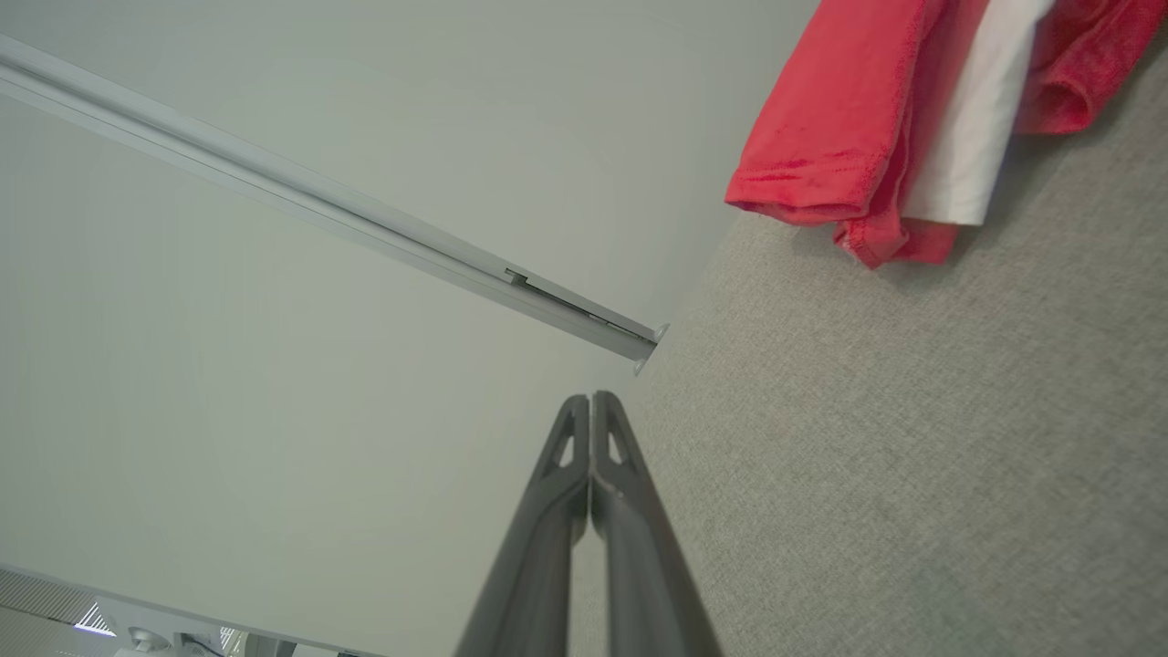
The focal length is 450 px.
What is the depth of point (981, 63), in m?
0.138
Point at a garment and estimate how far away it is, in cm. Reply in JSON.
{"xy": [951, 192], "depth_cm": 15.0}
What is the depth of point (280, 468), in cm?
78.2
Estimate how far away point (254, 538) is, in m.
0.843
